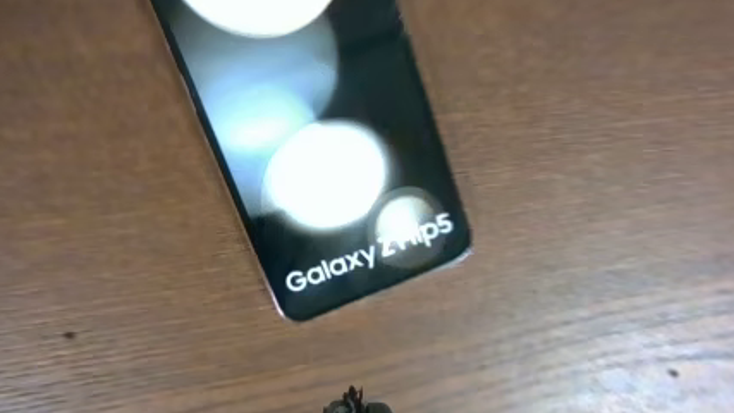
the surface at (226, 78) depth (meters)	0.184
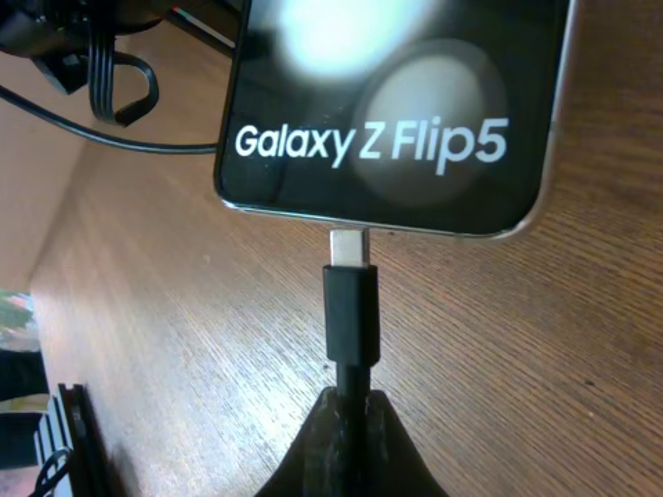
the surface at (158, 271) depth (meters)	0.392
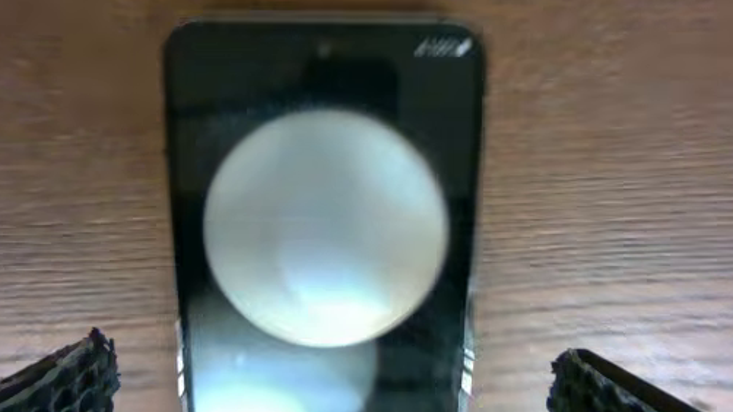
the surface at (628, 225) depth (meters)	0.125
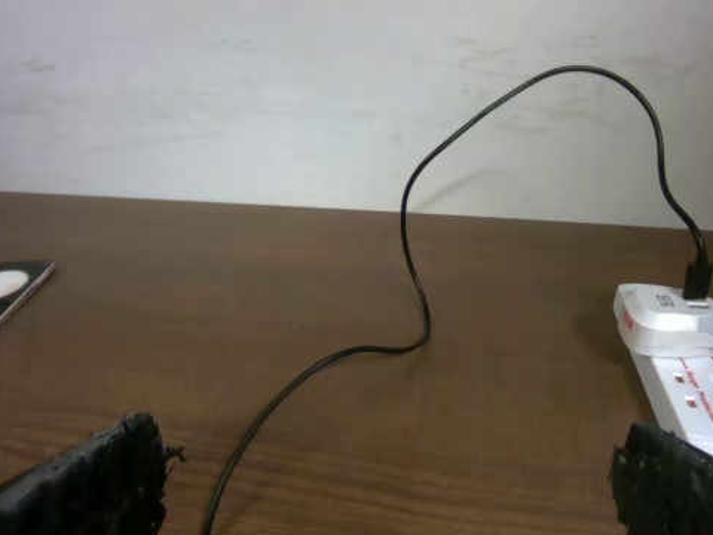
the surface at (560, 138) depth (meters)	0.563
